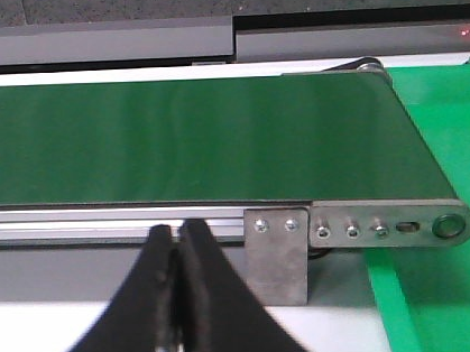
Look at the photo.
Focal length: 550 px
**Question:** Required end-effector translation to the green tray at 458,306?
a: right by 15.2cm, down by 13.5cm, forward by 15.2cm
b: left by 15.2cm, down by 13.5cm, forward by 15.2cm
c: left by 15.2cm, up by 13.5cm, forward by 15.2cm
d: right by 15.2cm, up by 13.5cm, forward by 15.2cm
**Answer:** a

